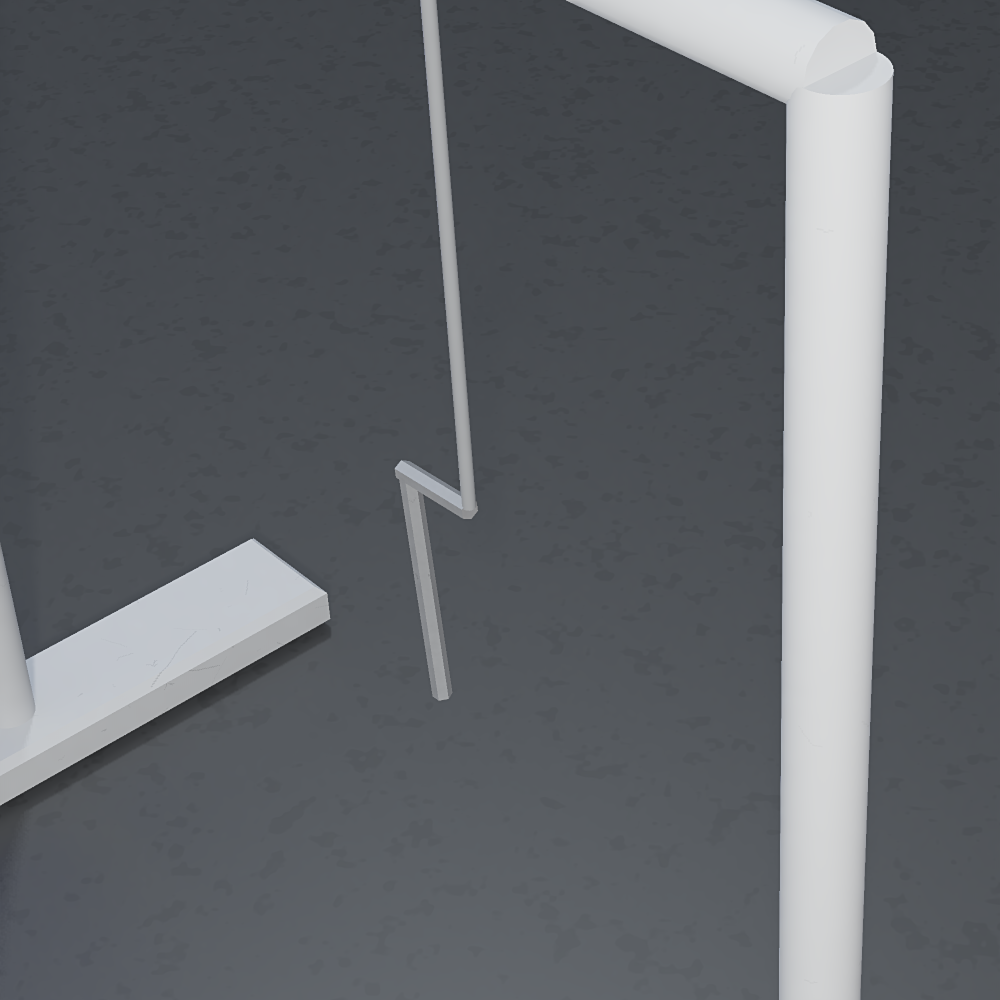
**depth of the hex key near (423, 563)
Measure in inches. Answer in a sentence.**
The depth is 16.6 inches.

**How far off is pixel (367, 266) from whoever took this picture in inches? Tell me briefly.**
Roughly 30.7 inches from the viewpoint.

**camera to pixel (328, 979) distance pls
Measure in inches. Tell me briefly.**
Around 21.9 inches.

**Give the depth of pixel (150, 697) relative to the camera. Measure in inches. Tell me briefly.**
Somewhere near 24.3 inches.

**From this vantage point, how far off is pixel (801, 349) in inches? Tell me briefly.**
About 12.3 inches from the camera.

**Pixel (806, 940): less than 33 inches from camera?**
Yes

**Find the depth of pixel (910, 140). Measure in inches. Tell me briefly.**
32.2 inches, roughly.

**What depth does the camera see pixel (32, 735) at in inches? Tell me briefly.**
Somewhere near 23.8 inches.

